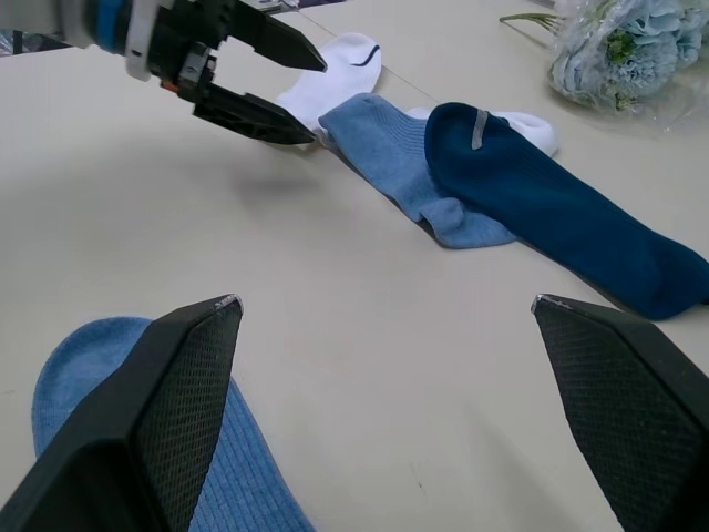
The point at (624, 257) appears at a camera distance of 25.4 cm.
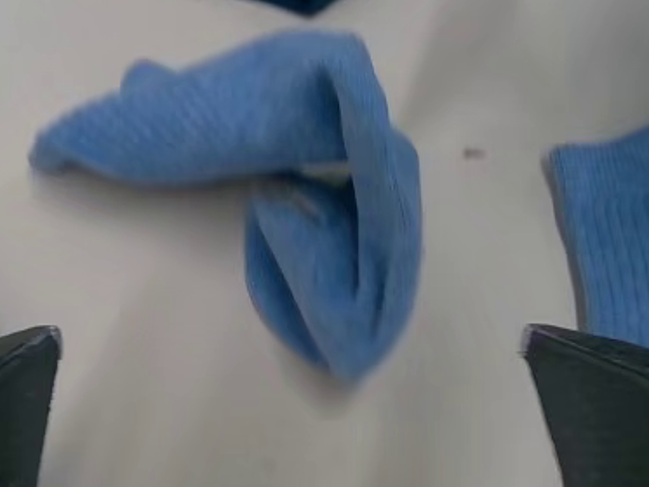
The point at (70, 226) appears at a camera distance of 20.9 cm.
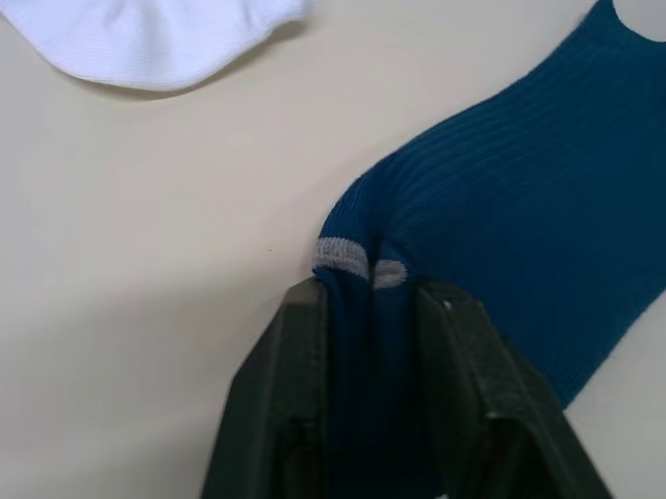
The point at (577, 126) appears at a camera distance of 12.4 cm.
